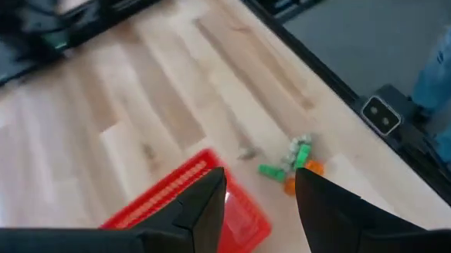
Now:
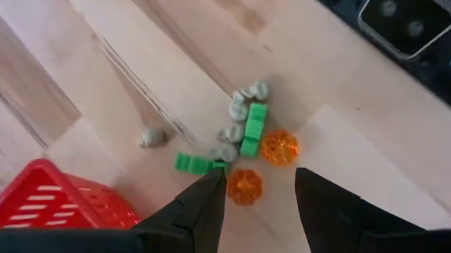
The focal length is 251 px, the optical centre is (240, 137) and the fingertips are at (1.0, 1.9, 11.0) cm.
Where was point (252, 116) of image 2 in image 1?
[302, 150]
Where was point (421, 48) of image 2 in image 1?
[389, 131]
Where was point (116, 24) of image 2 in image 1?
[233, 95]
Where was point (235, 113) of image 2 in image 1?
[292, 148]
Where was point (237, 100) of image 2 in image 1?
[294, 142]
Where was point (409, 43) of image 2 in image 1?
[384, 128]
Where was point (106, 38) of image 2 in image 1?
[226, 101]
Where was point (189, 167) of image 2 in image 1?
[266, 172]
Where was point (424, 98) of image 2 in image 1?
[393, 157]
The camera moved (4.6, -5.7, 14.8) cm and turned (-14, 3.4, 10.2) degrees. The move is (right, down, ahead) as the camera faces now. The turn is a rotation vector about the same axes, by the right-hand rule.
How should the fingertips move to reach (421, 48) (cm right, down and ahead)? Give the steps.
In image 1: (389, 131)
Lens distortion: small
Corrected for the turn = (389, 131) rotated by (14, -3.4, -10.2) degrees = (367, 44)
Disparity in x = 367 - 421 = -54 px
Pixels from centre = 367 - 240 = 127 px
Depth = (focal length * move right - pixels from centre * move ahead) / disparity = (251 * 4.6 - 127 * 14.8) / (-54) = (1154.6 - 1879.6) / (-54) = -725 / (-54) = 13.4 cm
Right of the camera = (x - centre x) * depth / focal length = (421 - 240) * 13.4 / 251 = 9.7 cm
Down from the camera = (y - centre y) * depth / focal length = (48 - 137) * 13.4 / 251 = -4.8 cm
Offset = (right, down, depth) - fingertips = (9.7, -4.8, 13.4) - (1.0, 1.9, 11.0) = (8.7, -6.7, 2.4) cm
Between the fingers? no
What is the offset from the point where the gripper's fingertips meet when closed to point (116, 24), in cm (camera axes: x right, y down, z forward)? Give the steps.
In image 1: (233, 95)
Lens distortion: small
Corrected for the turn = (233, 95) rotated by (14, -3.4, -10.2) degrees = (203, 31)
Disparity in x = 203 - 116 = 87 px
Pixels from centre = 203 - 240 = -37 px
Depth = (focal length * move right - pixels from centre * move ahead) / disparity = (251 * 4.6 - (-37) * 14.8) / 87 = (1154.6 - (-547.6)) / 87 = 1702.2 / 87 = 19.6 cm
Right of the camera = (x - centre x) * depth / focal length = (116 - 240) * 19.6 / 251 = -9.7 cm
Down from the camera = (y - centre y) * depth / focal length = (24 - 137) * 19.6 / 251 = -8.8 cm
Offset = (right, down, depth) - fingertips = (-9.7, -8.8, 19.6) - (1.0, 1.9, 11.0) = (-10.7, -10.7, 8.6) cm
Between the fingers? no
